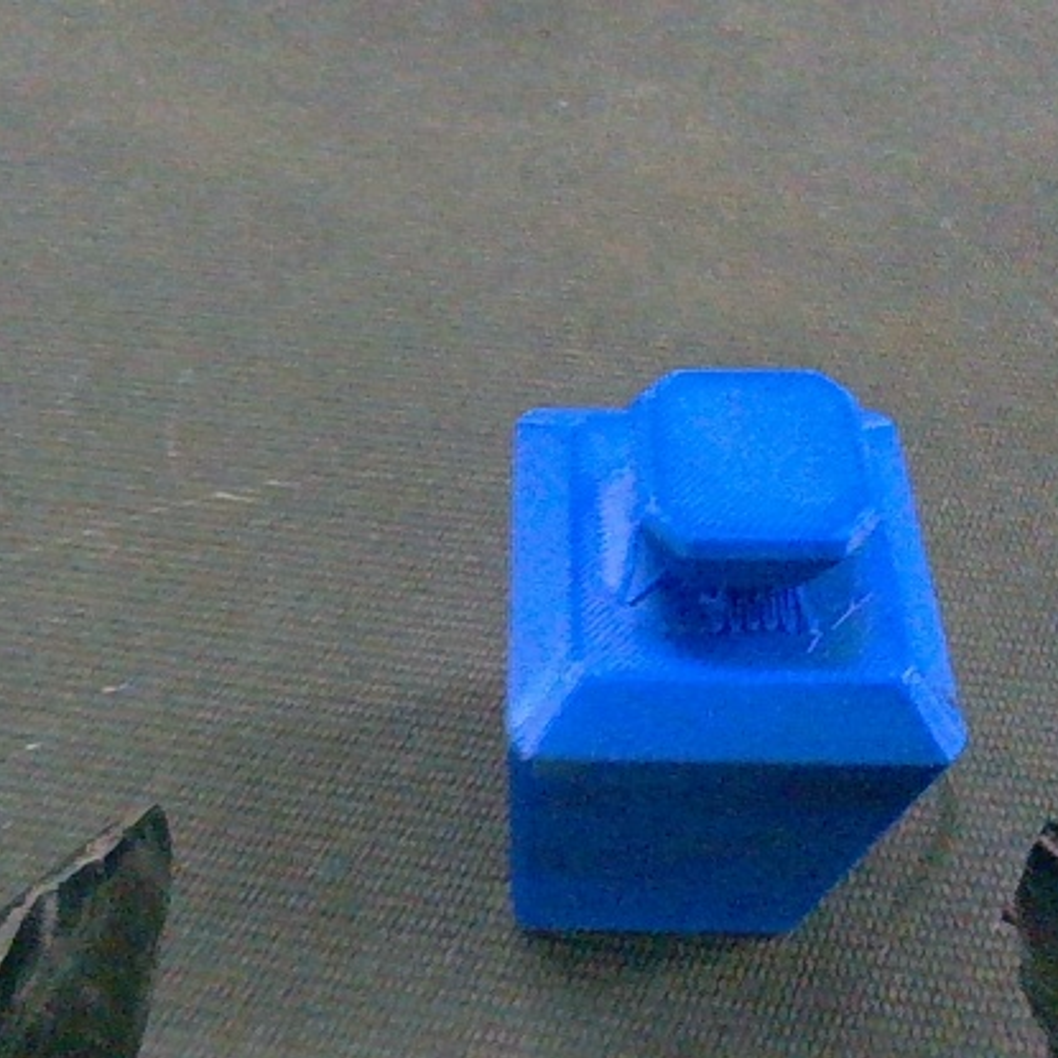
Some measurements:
[INFO] the blue bin_width: 4.3 centimetres.
[INFO] the blue bin depth estimate: 9.8 centimetres.
